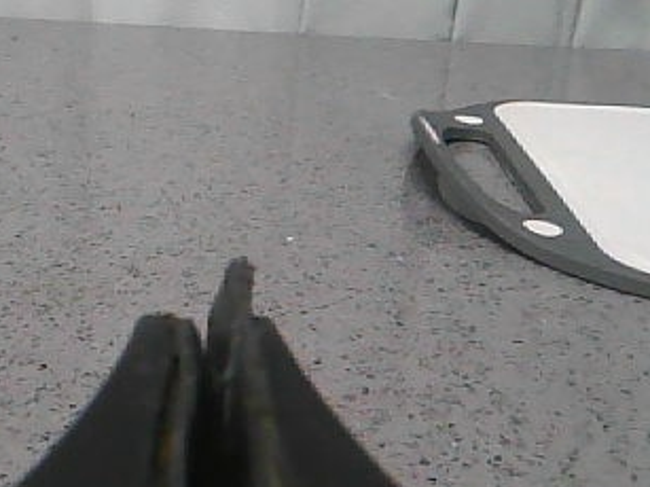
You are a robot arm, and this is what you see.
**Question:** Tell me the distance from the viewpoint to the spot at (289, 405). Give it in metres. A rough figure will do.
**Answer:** 0.10 metres

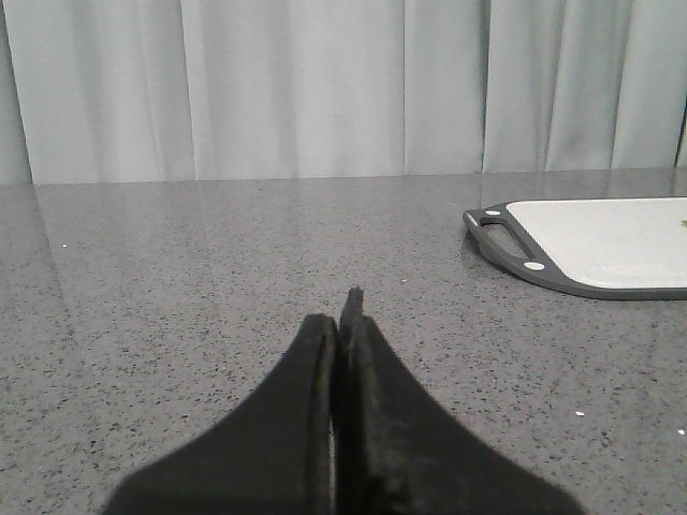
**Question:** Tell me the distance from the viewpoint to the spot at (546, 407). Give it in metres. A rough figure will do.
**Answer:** 0.27 metres

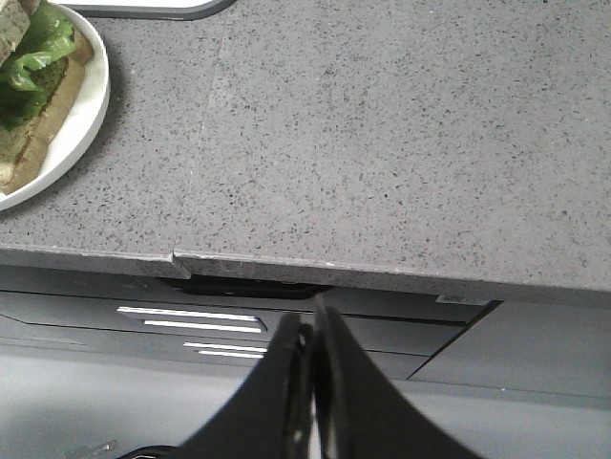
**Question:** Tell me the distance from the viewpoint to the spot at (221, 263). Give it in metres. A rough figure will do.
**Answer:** 0.29 metres

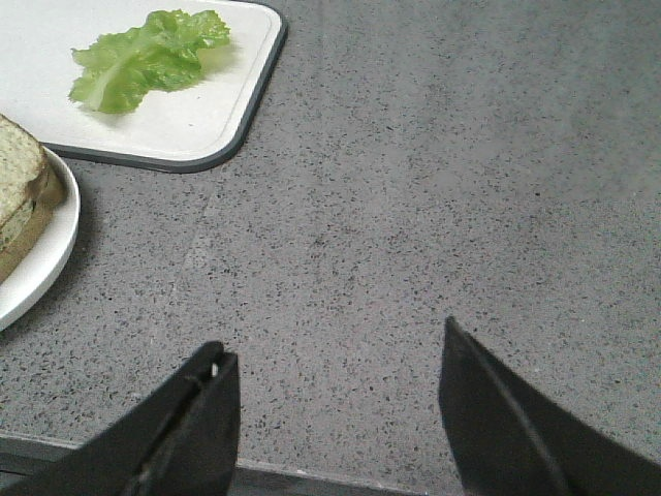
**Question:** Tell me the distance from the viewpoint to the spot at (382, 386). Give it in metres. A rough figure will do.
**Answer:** 0.28 metres

